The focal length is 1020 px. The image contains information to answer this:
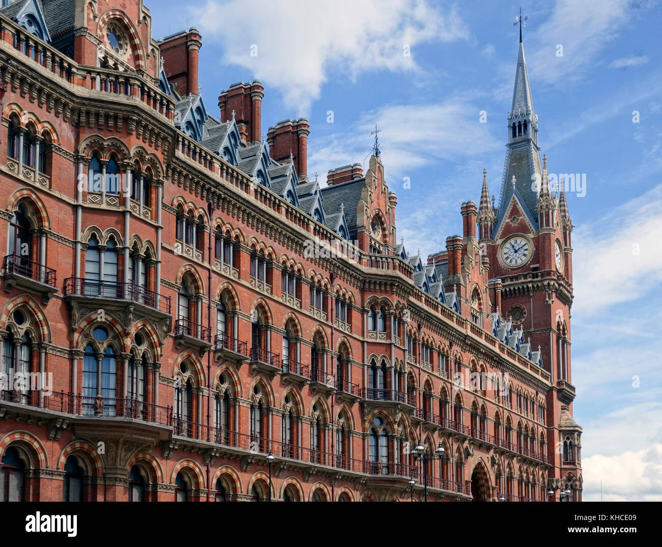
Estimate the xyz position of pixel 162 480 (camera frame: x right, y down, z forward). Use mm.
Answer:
(-6968, 8549, 42156)

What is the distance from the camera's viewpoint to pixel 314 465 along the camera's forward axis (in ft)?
177

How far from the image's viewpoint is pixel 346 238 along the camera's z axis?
2557 inches

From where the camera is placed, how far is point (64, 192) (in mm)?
39750

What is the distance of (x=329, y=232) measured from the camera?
6059 centimetres

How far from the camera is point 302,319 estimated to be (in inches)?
2217

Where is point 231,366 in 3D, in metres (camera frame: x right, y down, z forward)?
(-4.78, 4.49, 48.91)

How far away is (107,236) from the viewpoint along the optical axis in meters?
40.6

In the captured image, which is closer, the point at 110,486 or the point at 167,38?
the point at 110,486

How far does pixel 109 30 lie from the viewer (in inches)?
1741

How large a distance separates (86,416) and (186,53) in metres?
27.3

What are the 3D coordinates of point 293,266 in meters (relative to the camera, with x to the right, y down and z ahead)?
(-2.09, -0.41, 56.12)

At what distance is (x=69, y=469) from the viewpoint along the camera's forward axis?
125 feet

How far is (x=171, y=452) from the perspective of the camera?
4291cm

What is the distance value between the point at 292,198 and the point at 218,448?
60.8 ft

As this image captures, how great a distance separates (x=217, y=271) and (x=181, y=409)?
737cm

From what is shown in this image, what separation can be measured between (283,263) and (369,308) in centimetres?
1030

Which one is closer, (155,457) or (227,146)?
(155,457)

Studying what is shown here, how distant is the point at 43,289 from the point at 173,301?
28.2ft

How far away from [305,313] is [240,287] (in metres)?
6.71
